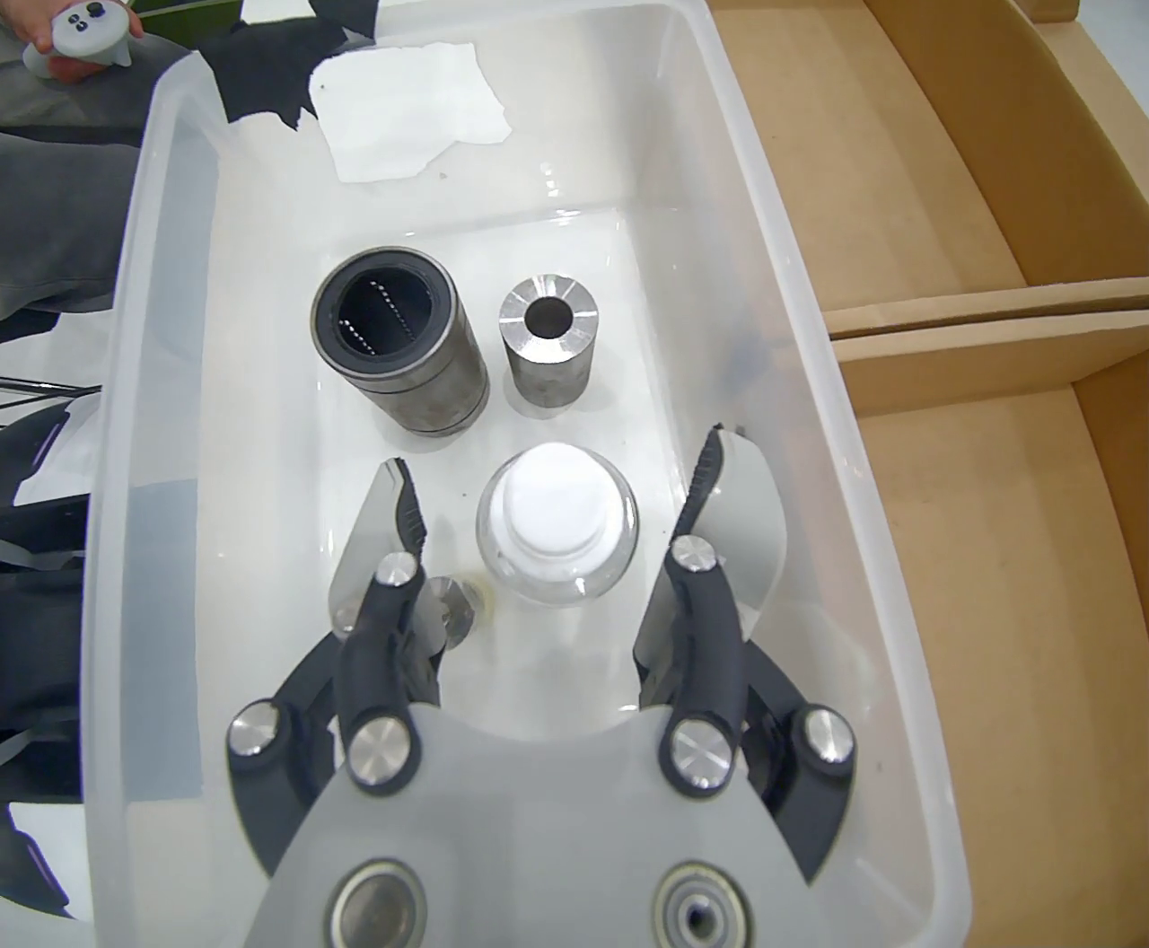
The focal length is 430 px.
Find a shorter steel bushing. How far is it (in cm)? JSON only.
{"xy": [548, 355], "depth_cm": 16.0}
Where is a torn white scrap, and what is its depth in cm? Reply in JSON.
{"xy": [402, 103], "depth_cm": 16.7}
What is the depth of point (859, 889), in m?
0.10
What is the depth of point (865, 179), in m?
0.23
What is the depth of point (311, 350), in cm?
21.7
